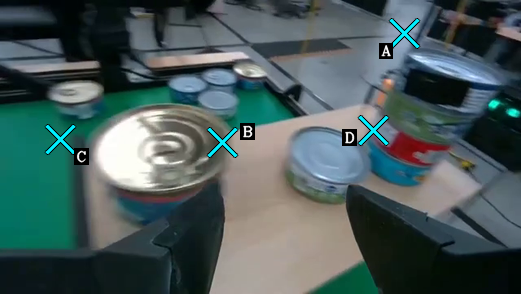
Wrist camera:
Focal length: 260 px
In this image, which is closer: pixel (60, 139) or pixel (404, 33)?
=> pixel (60, 139)
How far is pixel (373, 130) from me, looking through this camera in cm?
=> 30.0 cm
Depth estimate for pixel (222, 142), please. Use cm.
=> 18.1 cm
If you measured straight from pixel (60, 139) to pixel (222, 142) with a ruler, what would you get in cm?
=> 43.9 cm
